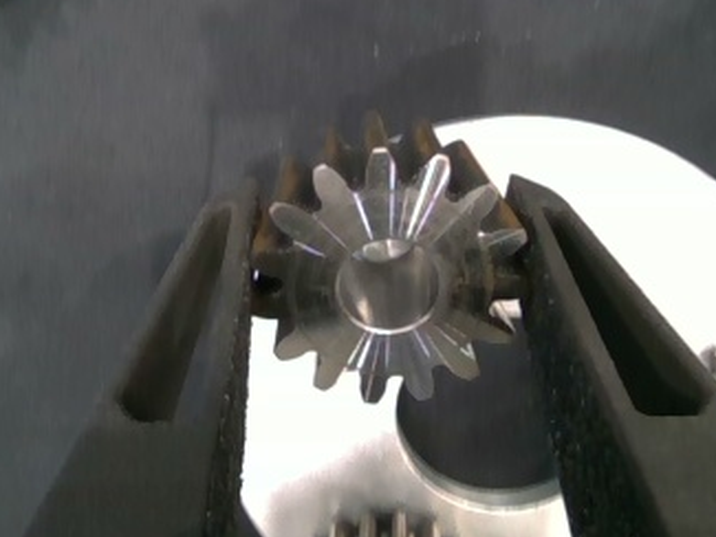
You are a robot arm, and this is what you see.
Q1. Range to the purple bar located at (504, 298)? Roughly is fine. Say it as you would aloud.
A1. Not visible

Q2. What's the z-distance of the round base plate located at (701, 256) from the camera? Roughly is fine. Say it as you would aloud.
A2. Sixteen centimetres

